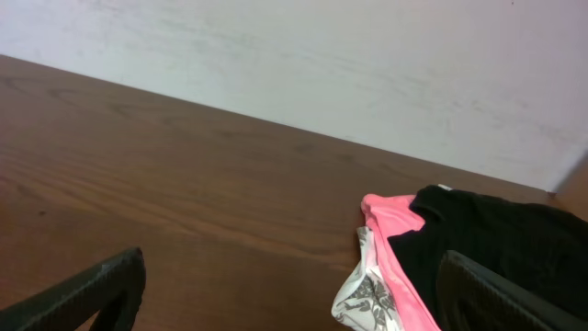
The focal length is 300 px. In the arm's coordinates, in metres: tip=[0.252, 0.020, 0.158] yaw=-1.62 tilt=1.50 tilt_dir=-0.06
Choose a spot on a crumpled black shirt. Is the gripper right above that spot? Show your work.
Crumpled black shirt: at (501, 231)
Going straight down, the gripper lands: below the image
Offset right in the image ≈ 0.283 m
Offset up in the image ≈ 0.217 m
Image right, in the arm's axes = (cos(yaw), sin(yaw)) = (cos(-1.62), sin(-1.62)) = (-0.049, -0.999)
Image up, in the arm's axes = (-sin(yaw), cos(yaw)) = (0.999, -0.049)
Move = offset right * image right + offset up * image up = 0.283 * (-0.049, -0.999) + 0.217 * (0.999, -0.049) = (0.203, -0.293) m
Goal = tip + move = (0.252, 0.020) + (0.203, -0.293) = (0.455, -0.273) m
Distance to move = sqrt(0.203^2 + (-0.293)^2) = 0.356 m
Lined up (within 0.02 m)? 0.356 >= 0.02, so no
